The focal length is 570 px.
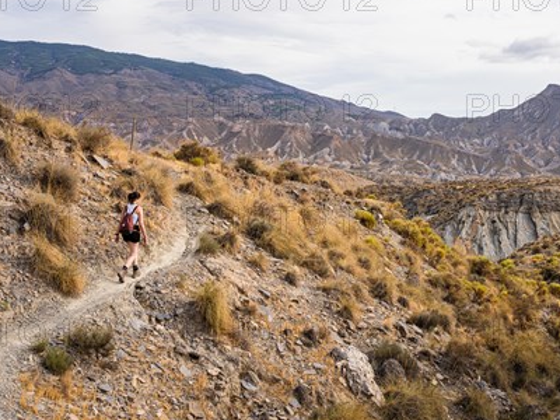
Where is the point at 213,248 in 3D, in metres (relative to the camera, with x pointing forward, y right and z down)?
(12.90, -1.48, 0.87)

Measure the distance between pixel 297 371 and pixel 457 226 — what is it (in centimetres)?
5638

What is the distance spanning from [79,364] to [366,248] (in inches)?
471

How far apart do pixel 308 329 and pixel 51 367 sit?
5290mm

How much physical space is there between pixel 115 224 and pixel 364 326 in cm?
612

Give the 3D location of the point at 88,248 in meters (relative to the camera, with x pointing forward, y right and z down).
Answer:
(11.52, -3.76, 0.76)

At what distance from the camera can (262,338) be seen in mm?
10833

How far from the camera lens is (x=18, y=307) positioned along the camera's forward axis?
30.0ft

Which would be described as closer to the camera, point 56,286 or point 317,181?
point 56,286

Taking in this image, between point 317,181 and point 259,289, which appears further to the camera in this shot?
point 317,181

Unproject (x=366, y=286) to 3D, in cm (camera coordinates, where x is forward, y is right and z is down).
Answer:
(1571, 241, 214)

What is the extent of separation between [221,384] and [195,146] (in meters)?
14.8

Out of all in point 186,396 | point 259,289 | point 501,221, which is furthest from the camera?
point 501,221

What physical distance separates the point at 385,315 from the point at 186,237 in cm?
540

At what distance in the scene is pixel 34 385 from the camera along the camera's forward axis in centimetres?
757

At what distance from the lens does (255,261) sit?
13.6 m

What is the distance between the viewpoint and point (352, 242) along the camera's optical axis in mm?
18612

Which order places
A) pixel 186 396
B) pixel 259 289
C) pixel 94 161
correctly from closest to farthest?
1. pixel 186 396
2. pixel 259 289
3. pixel 94 161

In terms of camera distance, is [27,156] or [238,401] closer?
[238,401]

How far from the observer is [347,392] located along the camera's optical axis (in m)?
10.3

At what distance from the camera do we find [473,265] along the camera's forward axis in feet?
82.0

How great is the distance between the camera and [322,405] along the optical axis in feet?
31.7

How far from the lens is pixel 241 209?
16572 mm
